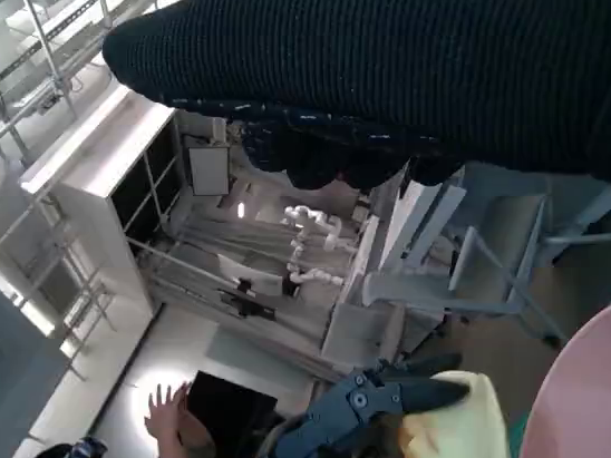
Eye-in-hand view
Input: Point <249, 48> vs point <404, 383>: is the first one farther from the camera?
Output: no
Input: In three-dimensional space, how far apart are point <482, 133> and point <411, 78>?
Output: about 17 millimeters
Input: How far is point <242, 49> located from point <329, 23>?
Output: about 20 millimeters
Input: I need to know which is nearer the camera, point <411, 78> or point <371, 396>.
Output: point <411, 78>
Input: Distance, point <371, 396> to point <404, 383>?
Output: about 20 millimeters
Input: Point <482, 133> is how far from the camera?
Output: about 87 millimeters
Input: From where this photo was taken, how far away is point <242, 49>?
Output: about 98 millimeters
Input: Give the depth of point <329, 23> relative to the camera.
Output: about 90 millimeters
